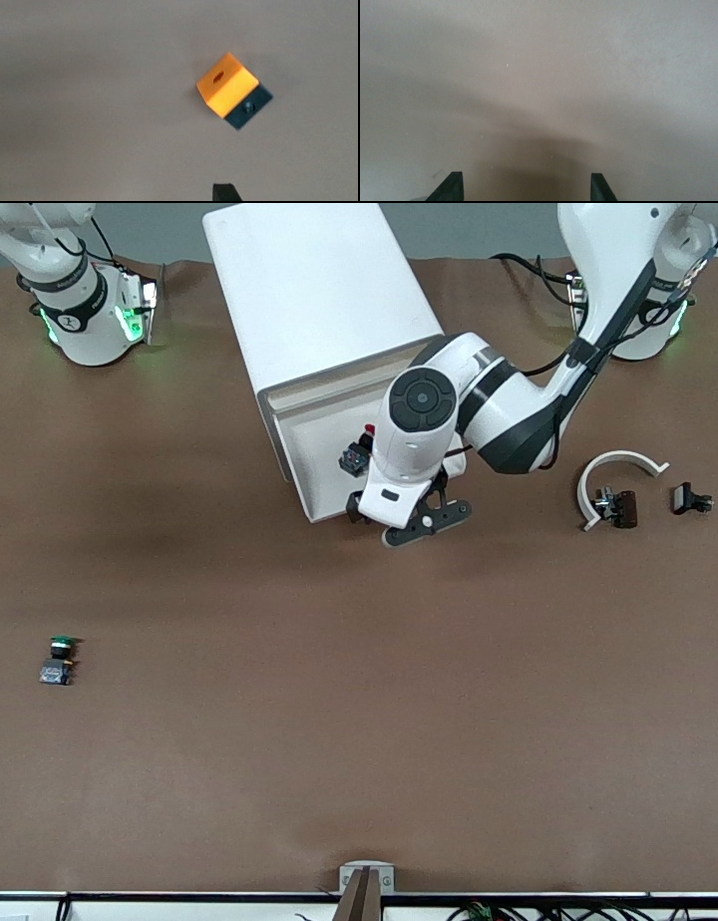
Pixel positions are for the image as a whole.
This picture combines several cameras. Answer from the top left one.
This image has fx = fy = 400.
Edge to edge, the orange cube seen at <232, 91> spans 9.2 cm.
